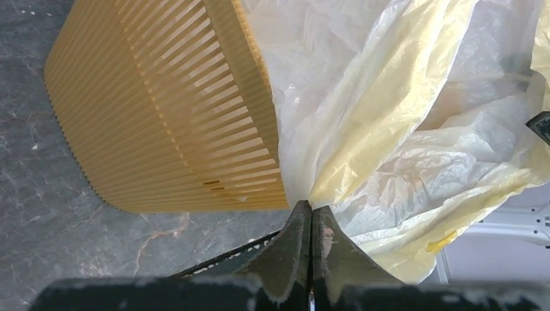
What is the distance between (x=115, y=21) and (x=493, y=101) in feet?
0.789

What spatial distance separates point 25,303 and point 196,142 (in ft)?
0.788

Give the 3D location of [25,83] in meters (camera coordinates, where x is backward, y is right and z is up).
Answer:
(-0.373, -0.228, 0.066)

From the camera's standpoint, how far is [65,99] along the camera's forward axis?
352 mm

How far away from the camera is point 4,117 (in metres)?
0.358

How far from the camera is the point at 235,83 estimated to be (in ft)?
0.594

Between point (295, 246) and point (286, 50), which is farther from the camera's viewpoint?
point (286, 50)

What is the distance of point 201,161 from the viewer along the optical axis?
23.7 centimetres

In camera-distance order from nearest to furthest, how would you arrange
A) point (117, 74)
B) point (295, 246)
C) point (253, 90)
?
point (295, 246) < point (253, 90) < point (117, 74)

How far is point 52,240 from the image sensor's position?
0.362 metres

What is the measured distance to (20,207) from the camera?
1.155 ft

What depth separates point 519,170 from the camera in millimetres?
223

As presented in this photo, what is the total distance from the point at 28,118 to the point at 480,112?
38.2 centimetres

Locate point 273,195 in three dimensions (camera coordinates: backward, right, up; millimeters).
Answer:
(-227, 0, -24)

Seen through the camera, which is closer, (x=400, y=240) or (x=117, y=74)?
(x=400, y=240)

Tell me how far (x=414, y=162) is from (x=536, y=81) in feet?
0.349

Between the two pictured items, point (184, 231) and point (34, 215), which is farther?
point (184, 231)

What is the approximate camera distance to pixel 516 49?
212 mm

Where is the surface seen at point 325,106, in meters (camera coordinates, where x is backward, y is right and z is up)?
(-0.141, 0.019, 0.019)

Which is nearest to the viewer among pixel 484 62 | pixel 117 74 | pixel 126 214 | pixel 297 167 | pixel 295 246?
pixel 295 246

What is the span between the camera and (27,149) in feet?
1.194

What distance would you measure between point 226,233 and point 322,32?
1.223 feet

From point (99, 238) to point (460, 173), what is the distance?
1.116ft
